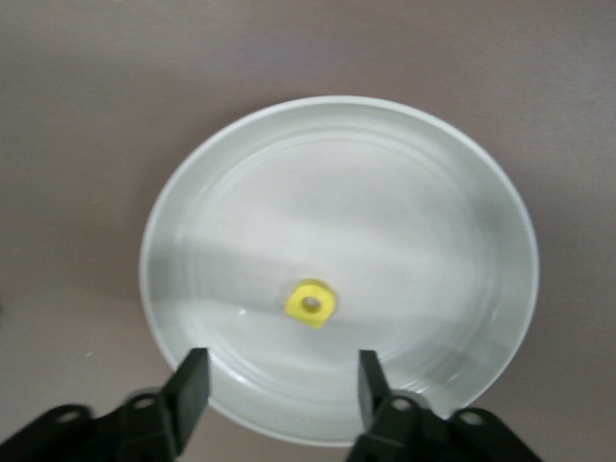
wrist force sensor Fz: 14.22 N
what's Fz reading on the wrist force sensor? The wrist force sensor reads 14.22 N on Fz.
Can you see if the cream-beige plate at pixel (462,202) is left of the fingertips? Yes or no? No
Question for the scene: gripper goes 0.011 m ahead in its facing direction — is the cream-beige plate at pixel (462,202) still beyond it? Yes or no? Yes
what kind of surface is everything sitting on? A plain, brownish-grey flat surface.
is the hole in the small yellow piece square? No, the hole is round.
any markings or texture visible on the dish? It has faint concentric rings just inside its rim.
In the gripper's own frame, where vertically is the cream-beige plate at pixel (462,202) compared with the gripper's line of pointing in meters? Should be 0.072 m up.
